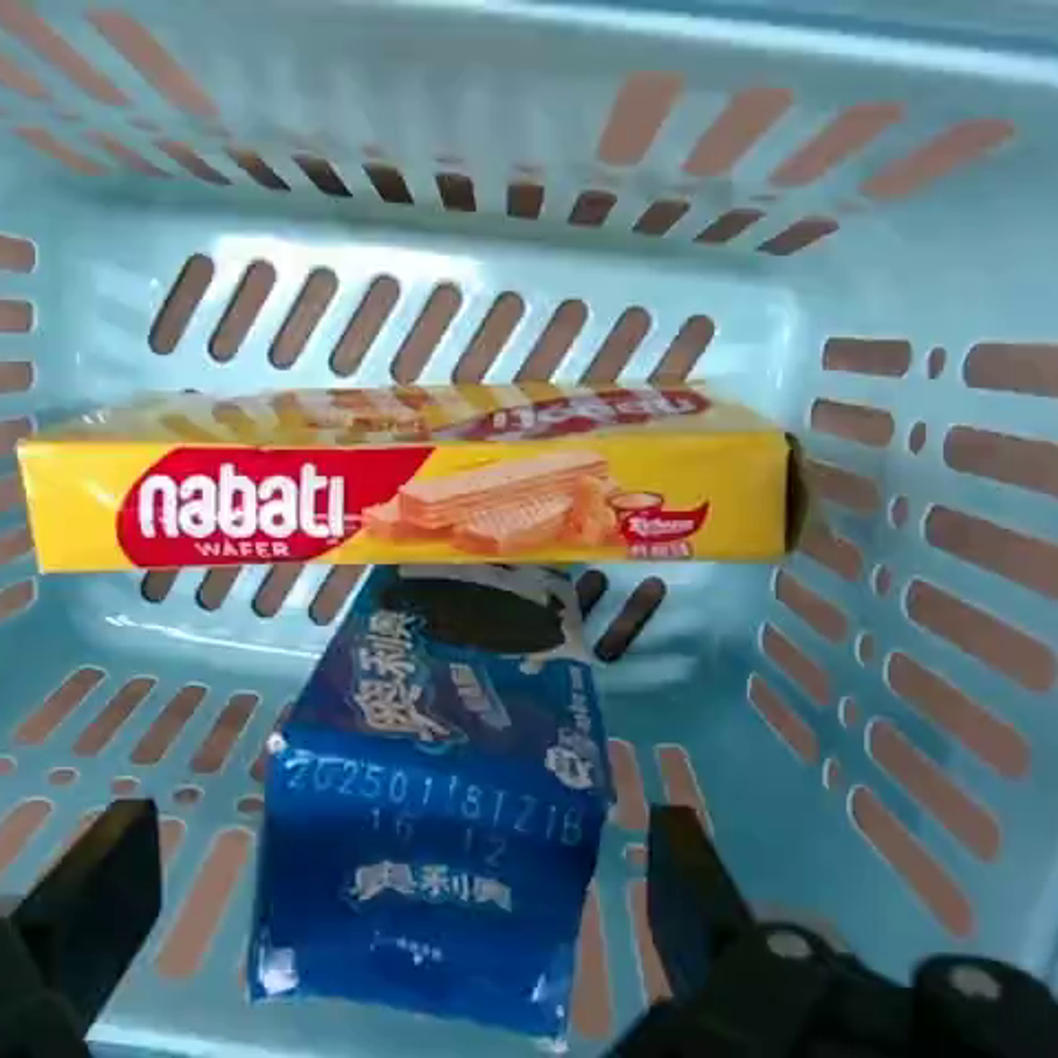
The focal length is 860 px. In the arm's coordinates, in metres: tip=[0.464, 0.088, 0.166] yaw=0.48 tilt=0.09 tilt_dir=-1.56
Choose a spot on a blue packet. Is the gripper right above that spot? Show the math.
Blue packet: pixel (433, 851)
Spot straight below the gripper: (408, 818)
Error right in the image ≈ 0.006 m
Error up in the image ≈ -0.002 m
Image right, in the arm's axes = (cos(yaw), sin(yaw)) = (cos(0.48), sin(0.48)) = (0.887, 0.462)
Image up, in the arm's axes = (-sin(yaw), cos(yaw)) = (-0.462, 0.887)
Move = error right * image right + error up * image up = 0.006 * (0.887, 0.462) + (-0.002) * (-0.462, 0.887) = (0.006, 0.001) m
New position = tip + move = (0.464, 0.088) + (0.006, 0.001) = (0.470, 0.089) m
Length of the move = sqrt(0.006^2 + 0.001^2) = 0.006 m
Lined up (within 0.02 m)? 0.006 < 0.02, so yes
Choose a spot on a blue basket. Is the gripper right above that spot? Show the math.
Blue basket: pixel (935, 549)
Spot straight below the gripper: (408, 818)
Error right in the image ≈ 0.121 m
Error up in the image ≈ 0.037 m
Image right, in the arm's axes = (cos(yaw), sin(yaw)) = (cos(0.48), sin(0.48)) = (0.887, 0.462)
Image up, in the arm's axes = (-sin(yaw), cos(yaw)) = (-0.462, 0.887)
Move = error right * image right + error up * image up = 0.121 * (0.887, 0.462) + 0.037 * (-0.462, 0.887) = (0.090, 0.089) m
New position = tip + move = (0.464, 0.088) + (0.090, 0.089) = (0.554, 0.177) m
Length of the move = sqrt(0.090^2 + 0.089^2) = 0.127 m
Lined up (within 0.02 m)? 0.127 >= 0.02, so no
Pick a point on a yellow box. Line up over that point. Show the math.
Yellow box: pixel (406, 503)
Spot straight below the gripper: (408, 818)
Error right in the image ≈ -0.007 m
Error up in the image ≈ 0.048 m
Image right, in the arm's axes = (cos(yaw), sin(yaw)) = (cos(0.48), sin(0.48)) = (0.887, 0.462)
Image up, in the arm's axes = (-sin(yaw), cos(yaw)) = (-0.462, 0.887)
Move = error right * image right + error up * image up = -0.007 * (0.887, 0.462) + 0.048 * (-0.462, 0.887) = (-0.028, 0.039) m
New position = tip + move = (0.464, 0.088) + (-0.028, 0.039) = (0.436, 0.127) m
Length of the move = sqrt((-0.028)^2 + 0.039^2) = 0.048 m
Lined up to begin with (within 0.02 m)? 0.048 >= 0.02, so no
